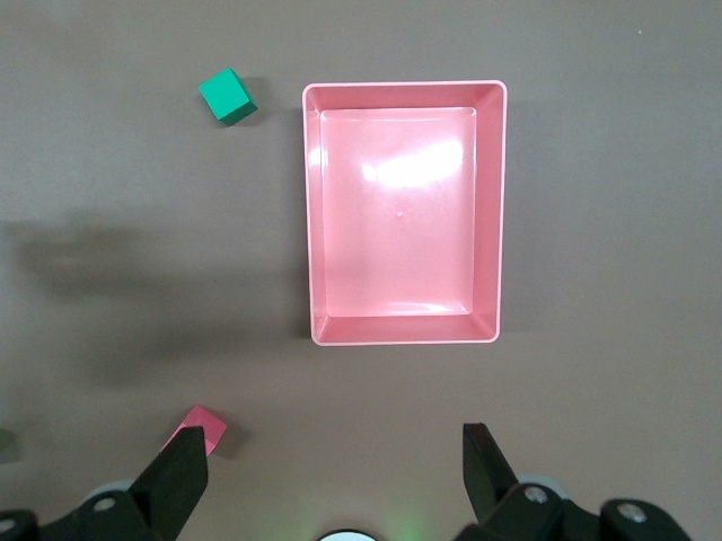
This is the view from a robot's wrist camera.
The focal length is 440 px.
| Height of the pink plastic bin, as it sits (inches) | 3.1 |
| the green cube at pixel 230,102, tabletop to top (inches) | 1.9 |
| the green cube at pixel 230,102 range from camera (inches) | 22.0 |
